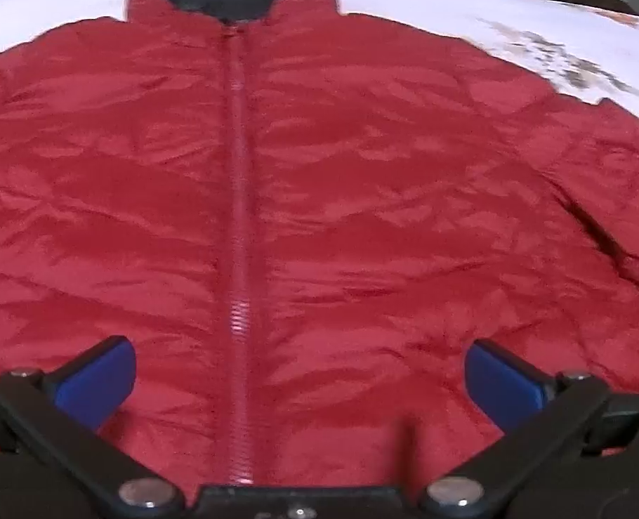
I want to know how far the spot at <609, 68> is from the camera.
a. 45.8 cm
b. 92.1 cm
Answer: a
Estimate, in the real 3D scene, the distance from the spot at <132, 111> to the spot at <310, 112>.
a. 5.5 cm
b. 10.9 cm
Answer: b
What is the distance between the camera and the spot at <132, 111>?
a. 15.1 cm
b. 56.8 cm
c. 29.3 cm
Answer: c
Depth order question: does the spot at <203, 458> come after the spot at <310, 112> going away from the camera?
a. No
b. Yes
Answer: a
Give an estimate of the distance between the spot at <478, 28> and the spot at <609, 68>.
a. 7.6 cm
b. 15.3 cm
Answer: b
I'm trying to figure out if the spot at <478, 28> or the spot at <137, 141> is closer to the camera. Which?
a. the spot at <137, 141>
b. the spot at <478, 28>
Answer: a
